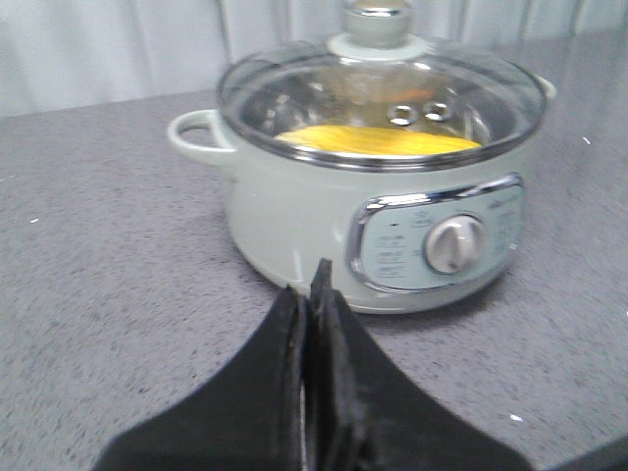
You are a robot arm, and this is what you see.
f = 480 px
Would you say the round knob near (456,240) is wider than 3.2 in? -> no
Calculate the distance from the pot near (417,230) to the corn near (380,141). In inches, please. -> 4.8 in
Estimate how far from the lens the corn near (380,141) is. In inches, please. -> 15.0 in
